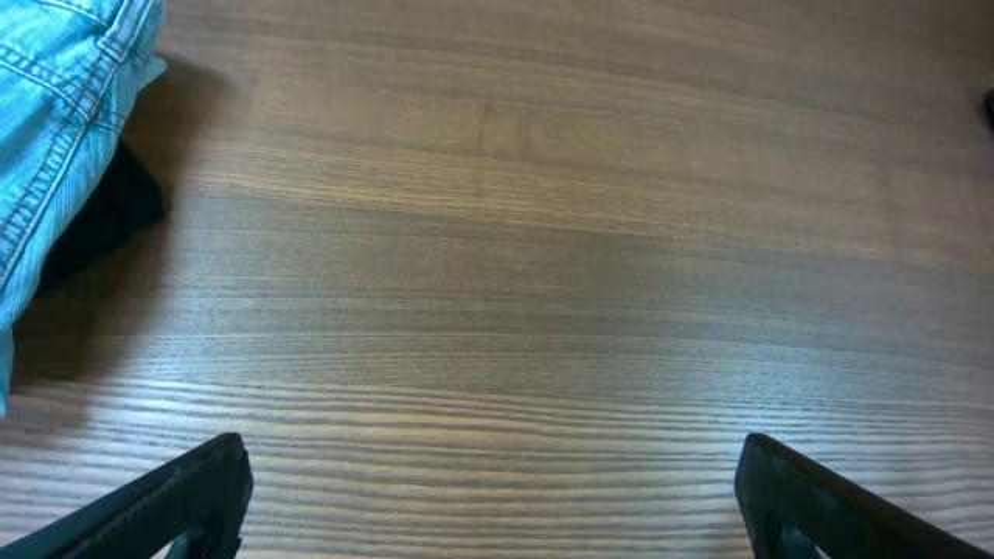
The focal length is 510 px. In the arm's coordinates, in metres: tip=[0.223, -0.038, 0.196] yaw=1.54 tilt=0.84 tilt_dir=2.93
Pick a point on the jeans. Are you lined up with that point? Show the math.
Jeans: pixel (81, 62)
Spot straight below the gripper: (420, 468)
Gap right in the picture ≈ -0.191 m
Gap up in the picture ≈ 0.191 m
Picture right, in the arm's axes = (cos(yaw), sin(yaw)) = (cos(1.54), sin(1.54)) = (0.031, 1.000)
Picture up, in the arm's axes = (-sin(yaw), cos(yaw)) = (-1.000, 0.031)
Move = gap right × picture right + gap up × picture up = -0.191 × (0.031, 1.000) + 0.191 × (-1.000, 0.031) = (-0.197, -0.185) m
Goal = tip + move = (0.223, -0.038) + (-0.197, -0.185) = (0.026, -0.223) m
Length of the move = √((-0.197)² + (-0.185)²) = 0.270 m
Lined up (within 0.02 m)? 0.270 ≥ 0.02, so no
